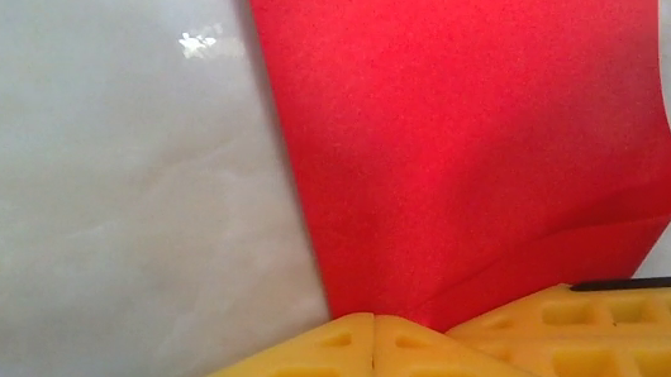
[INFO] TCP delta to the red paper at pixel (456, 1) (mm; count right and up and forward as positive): (14, 59, 19)
